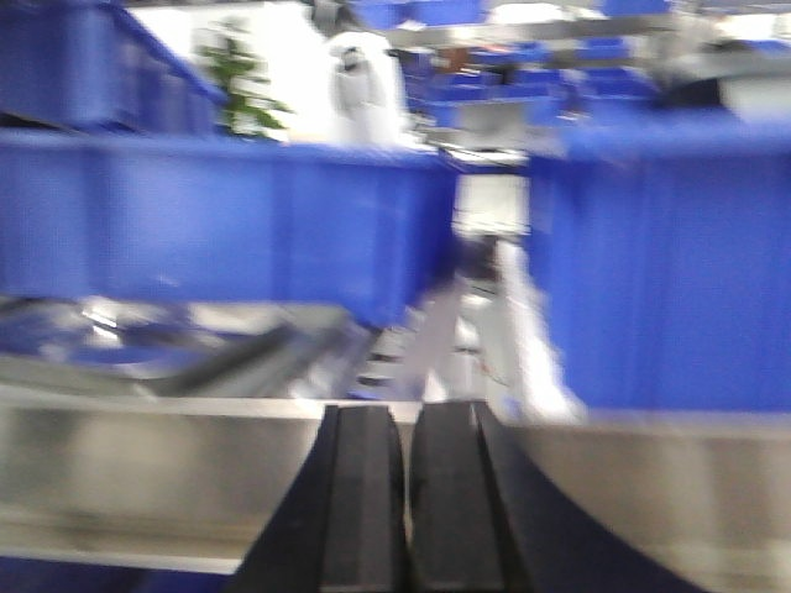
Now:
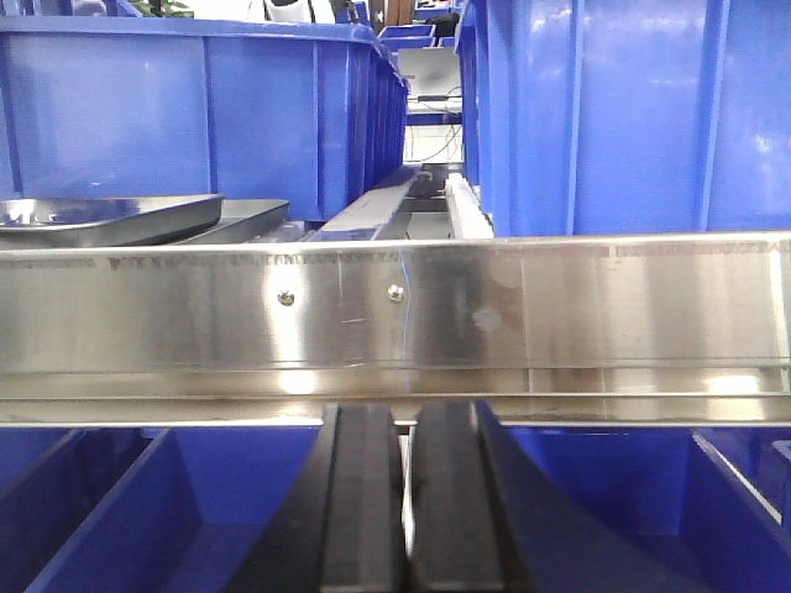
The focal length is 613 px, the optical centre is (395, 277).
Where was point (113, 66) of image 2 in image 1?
[191, 179]
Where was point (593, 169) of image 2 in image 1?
[662, 350]
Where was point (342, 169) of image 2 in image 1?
[402, 278]
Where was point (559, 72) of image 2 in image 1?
[629, 261]
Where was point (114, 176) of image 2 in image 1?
[186, 278]
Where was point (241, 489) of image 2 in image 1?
hidden
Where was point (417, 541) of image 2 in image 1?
on the gripper
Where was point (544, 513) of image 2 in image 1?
on the gripper
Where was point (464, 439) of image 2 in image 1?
on the gripper
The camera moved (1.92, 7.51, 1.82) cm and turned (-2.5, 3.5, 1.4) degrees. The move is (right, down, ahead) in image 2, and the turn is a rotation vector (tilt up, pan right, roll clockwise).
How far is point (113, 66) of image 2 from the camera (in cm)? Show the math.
Same point in image 1: (191, 179)
Lens distortion: small
With the camera's turn undone = (191, 179) rotated by (2.5, -3.5, -1.4) degrees = (144, 154)
Parallax in y = 154 - 66 = 88 px
Pixels from centre = 154 - 277 = -123 px
Depth = (focal length * move down - pixels from centre * move ahead) / parallax = (613 * 7.51 - (-123) * 1.82) / 88 = (4603.63 - (-223.86)) / 88 = 4827.49 / 88 = 54.9 cm
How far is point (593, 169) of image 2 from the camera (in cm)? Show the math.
Same point in image 1: (662, 350)
Lens distortion: small
With the camera's turn undone = (662, 350) rotated by (2.5, -3.5, -1.4) degrees = (619, 316)
Parallax in y = 316 - 169 = 147 px
Pixels from centre = 316 - 277 = 39 px
Depth = (focal length * move down - pixels from centre * move ahead) / parallax = (613 * 7.51 - 39 * 1.82) / 147 = (4603.63 - 70.98) / 147 = 4532.65 / 147 = 30.8 cm
